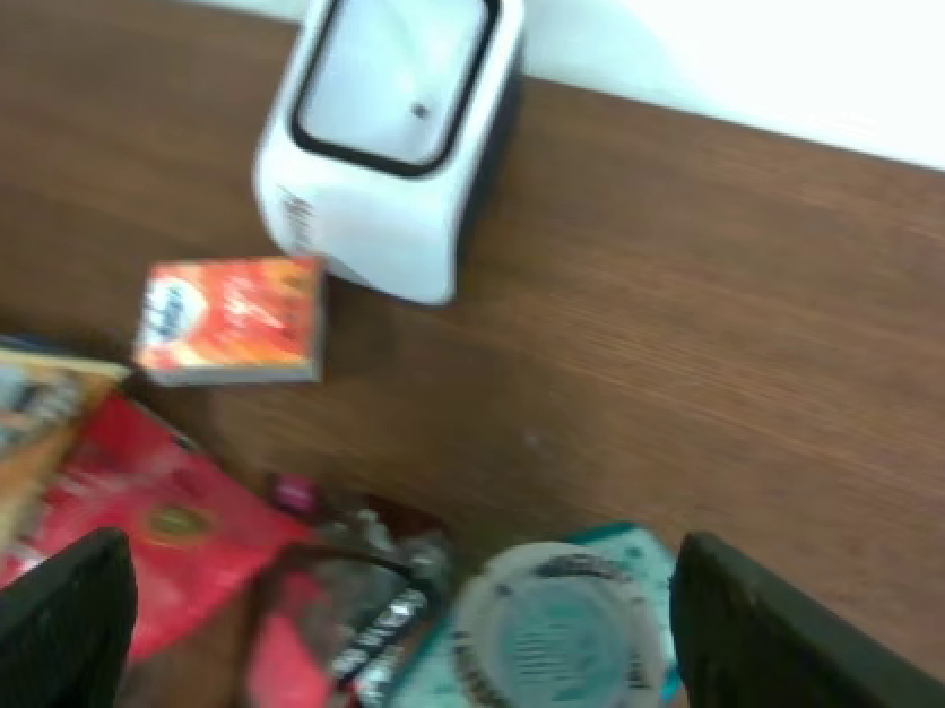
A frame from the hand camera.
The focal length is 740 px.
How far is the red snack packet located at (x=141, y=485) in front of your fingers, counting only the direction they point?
15.4 cm.

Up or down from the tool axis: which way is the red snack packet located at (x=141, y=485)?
Down.

